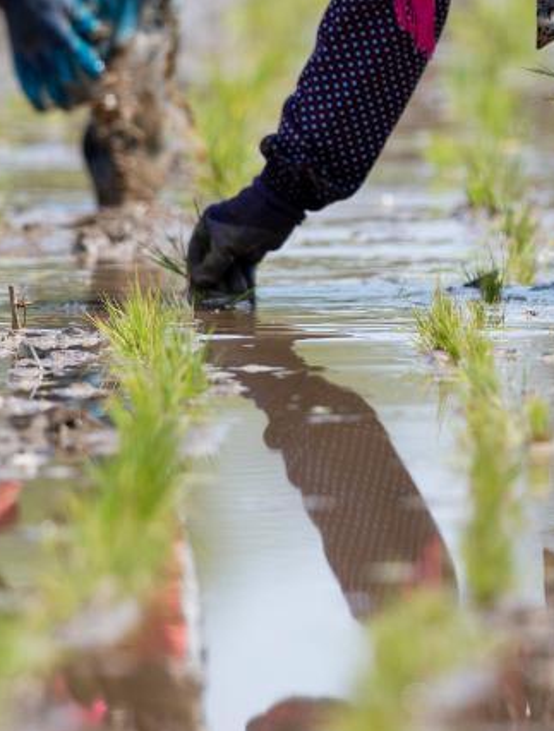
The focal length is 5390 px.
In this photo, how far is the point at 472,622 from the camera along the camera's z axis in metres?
4.85

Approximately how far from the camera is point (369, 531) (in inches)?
222

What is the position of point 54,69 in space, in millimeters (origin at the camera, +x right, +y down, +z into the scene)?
(-365, -485, 8839)

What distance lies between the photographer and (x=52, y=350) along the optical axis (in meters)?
7.46

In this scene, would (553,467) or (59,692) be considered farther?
(553,467)

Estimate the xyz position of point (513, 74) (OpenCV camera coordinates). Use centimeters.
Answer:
(63, -78, 1441)

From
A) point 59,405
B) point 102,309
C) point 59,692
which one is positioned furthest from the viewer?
point 102,309

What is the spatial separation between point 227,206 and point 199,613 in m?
2.97

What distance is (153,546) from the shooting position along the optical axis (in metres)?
5.10

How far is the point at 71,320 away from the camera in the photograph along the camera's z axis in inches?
314

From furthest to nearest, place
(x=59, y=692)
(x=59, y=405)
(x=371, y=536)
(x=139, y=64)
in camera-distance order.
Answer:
(x=139, y=64) > (x=59, y=405) > (x=371, y=536) > (x=59, y=692)

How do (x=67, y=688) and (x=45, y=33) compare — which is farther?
(x=45, y=33)

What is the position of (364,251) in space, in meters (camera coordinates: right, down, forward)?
(0.15, -0.20, 9.27)

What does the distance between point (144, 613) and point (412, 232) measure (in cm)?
470

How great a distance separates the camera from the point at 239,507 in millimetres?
5838

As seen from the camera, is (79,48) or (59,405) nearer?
(59,405)

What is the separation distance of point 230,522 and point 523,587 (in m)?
0.63

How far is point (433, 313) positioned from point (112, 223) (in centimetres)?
259

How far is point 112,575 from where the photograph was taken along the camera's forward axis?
4.97m

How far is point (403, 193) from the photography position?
1065cm

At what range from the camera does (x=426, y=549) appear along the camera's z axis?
17.9 feet

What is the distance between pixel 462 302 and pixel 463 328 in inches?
34.5

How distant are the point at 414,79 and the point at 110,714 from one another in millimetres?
3372
